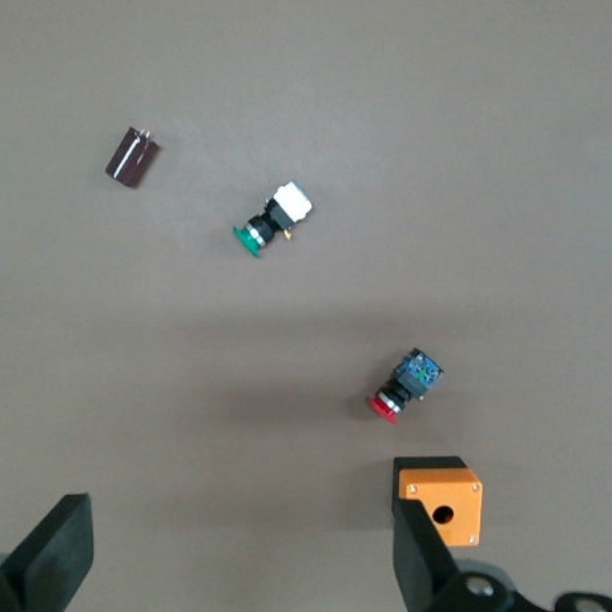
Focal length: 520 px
Is the brown capacitor at (128, 165) located on the left relative to the gripper in this image? Write 1 for yes and 0 for no.
Answer:
1
Looking at the wrist camera feed, what's the up/down separation between the brown capacitor at (128, 165) and the gripper's pointing line? Answer in a sentence.
Answer:
Shift 17.1 cm up to line up.
What is the depth gap between the gripper fingertips and the brown capacitor at (128, 165), along the approach direction only? Tell me briefly.
Answer:
Roughly 35.7 cm.
